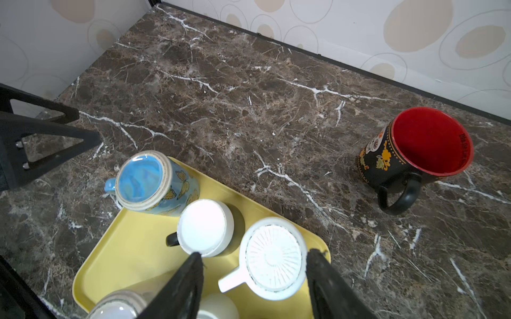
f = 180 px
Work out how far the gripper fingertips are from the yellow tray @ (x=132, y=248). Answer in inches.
approx. 13.4 inches
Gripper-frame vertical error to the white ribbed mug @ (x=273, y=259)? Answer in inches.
down by 4.9 inches
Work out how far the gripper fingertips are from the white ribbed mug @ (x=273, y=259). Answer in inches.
approx. 6.1 inches
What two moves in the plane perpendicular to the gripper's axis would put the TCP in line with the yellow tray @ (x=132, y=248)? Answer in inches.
left by 8.8 inches, down by 7.9 inches
